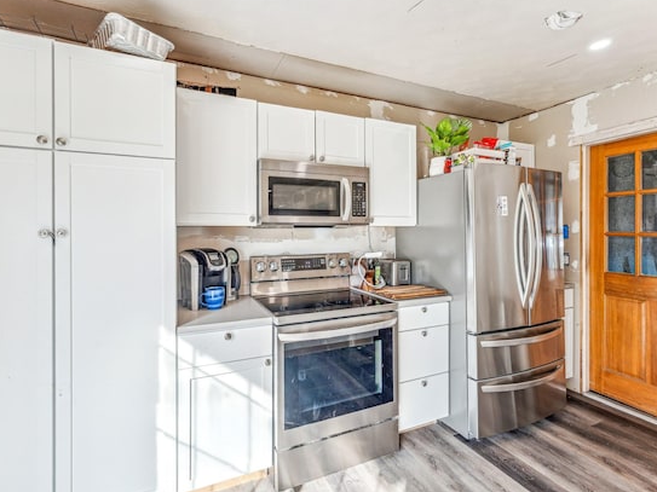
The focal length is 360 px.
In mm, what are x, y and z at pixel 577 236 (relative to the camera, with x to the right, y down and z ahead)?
(2051, -77, 2994)

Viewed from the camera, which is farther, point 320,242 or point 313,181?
point 320,242

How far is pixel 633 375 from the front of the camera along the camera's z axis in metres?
2.75

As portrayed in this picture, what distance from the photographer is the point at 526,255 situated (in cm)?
244

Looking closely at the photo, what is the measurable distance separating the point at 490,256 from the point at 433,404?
1060mm

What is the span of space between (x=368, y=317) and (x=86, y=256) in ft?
4.77

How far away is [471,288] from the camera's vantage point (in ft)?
7.54

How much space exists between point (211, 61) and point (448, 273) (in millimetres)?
2107

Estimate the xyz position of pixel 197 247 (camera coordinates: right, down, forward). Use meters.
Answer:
(-0.86, 0.01, 2.29)

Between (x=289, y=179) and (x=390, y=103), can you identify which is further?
(x=390, y=103)

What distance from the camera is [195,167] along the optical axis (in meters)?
1.99

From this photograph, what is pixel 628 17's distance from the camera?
1876 millimetres

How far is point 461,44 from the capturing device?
83.8 inches

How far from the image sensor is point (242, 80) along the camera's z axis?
2.48 metres

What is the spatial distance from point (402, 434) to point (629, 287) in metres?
2.07

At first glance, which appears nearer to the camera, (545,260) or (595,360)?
(545,260)

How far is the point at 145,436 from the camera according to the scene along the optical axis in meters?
1.63

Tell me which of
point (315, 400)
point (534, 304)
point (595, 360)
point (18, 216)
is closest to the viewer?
point (18, 216)

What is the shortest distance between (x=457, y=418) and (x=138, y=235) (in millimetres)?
2270

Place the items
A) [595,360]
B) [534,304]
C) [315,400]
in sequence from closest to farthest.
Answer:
[315,400] → [534,304] → [595,360]

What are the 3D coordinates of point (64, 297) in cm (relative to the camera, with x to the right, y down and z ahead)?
(-112, 22, 147)

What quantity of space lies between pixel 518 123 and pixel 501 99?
617 millimetres

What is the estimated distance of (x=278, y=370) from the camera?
1845 mm
